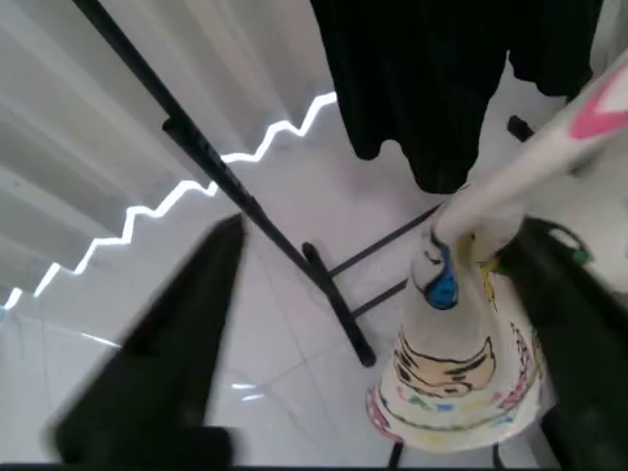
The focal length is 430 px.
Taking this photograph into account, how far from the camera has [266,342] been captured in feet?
3.766

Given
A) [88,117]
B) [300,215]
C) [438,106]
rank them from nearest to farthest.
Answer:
[438,106]
[88,117]
[300,215]

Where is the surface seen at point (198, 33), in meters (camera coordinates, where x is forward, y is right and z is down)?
(0.993, -0.265, -0.467)

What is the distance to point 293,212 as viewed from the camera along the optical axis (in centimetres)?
129.4

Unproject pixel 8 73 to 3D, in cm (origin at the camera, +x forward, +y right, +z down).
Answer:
(88.6, -61.5, -32.7)

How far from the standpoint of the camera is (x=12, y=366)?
131.1 centimetres

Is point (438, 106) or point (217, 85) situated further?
point (217, 85)

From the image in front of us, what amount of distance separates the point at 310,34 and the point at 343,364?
86.5 centimetres

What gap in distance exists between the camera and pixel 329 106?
4.594ft

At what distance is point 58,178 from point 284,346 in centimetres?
72.2

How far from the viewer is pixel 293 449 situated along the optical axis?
1015 mm

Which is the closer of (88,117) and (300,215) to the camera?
(88,117)

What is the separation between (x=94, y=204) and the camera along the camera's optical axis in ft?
4.011

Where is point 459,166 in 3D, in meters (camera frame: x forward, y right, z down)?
(0.787, 0.276, -0.129)

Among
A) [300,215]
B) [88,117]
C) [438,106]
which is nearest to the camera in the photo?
[438,106]

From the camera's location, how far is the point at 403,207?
3.961 feet

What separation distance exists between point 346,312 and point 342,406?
0.230 m

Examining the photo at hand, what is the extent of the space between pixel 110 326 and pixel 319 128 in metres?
0.879

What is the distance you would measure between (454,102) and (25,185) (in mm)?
1025

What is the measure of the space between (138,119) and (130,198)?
273 mm

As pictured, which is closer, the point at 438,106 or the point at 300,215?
the point at 438,106

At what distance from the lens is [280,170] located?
1.354 meters

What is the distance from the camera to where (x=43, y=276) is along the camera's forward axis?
1.339m
